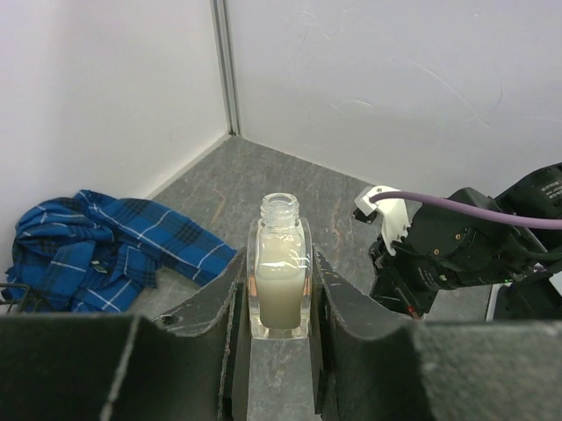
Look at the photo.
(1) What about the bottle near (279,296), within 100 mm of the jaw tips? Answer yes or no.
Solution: yes
